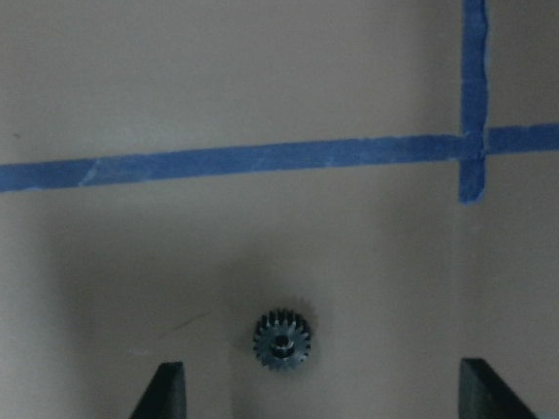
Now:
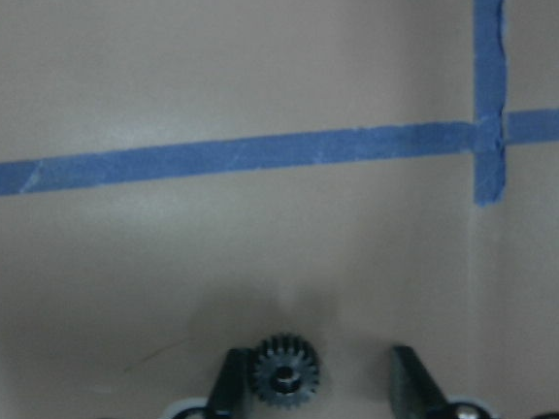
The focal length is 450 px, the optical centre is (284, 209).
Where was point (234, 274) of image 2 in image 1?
[256, 258]
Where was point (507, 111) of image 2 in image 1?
[487, 126]
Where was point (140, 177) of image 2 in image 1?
[180, 174]
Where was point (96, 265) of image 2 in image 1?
[141, 247]
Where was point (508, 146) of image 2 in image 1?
[487, 156]
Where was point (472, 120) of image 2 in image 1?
[458, 134]
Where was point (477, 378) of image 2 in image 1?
[457, 349]
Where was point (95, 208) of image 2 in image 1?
[142, 199]
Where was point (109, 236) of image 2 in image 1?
[152, 223]
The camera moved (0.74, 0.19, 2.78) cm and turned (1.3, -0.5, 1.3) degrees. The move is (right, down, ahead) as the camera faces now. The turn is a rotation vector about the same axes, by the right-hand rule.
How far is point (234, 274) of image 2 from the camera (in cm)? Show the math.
In image 1: (256, 258)
Lens distortion: small
With the camera's turn undone = (256, 258) rotated by (-1.3, 0.5, -1.3) degrees = (261, 269)
Parallax in x = 261 − 234 = 27 px
Pixels from centre = 261 − 284 = -23 px
Depth = (focal length × move right − pixels from centre × move ahead) / parallax = (450 × 0.74 − (-23) × 2.78) / 27 = (333 − (-63.94)) / 27 = 396.94 / 27 = 14.7 cm
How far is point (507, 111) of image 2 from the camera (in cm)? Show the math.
In image 1: (487, 126)
Lens distortion: small
With the camera's turn undone = (487, 126) rotated by (-1.3, 0.5, -1.3) degrees = (489, 132)
Parallax in y = 132 − 111 = 21 px
Pixels from centre = 132 − 209 = -77 px
Depth = (focal length × move down − pixels from centre × move ahead) / parallax = (450 × 0.19 − (-77) × 2.78) / 21 = (85.5 − (-214.06)) / 21 = 299.56 / 21 = 14.3 cm
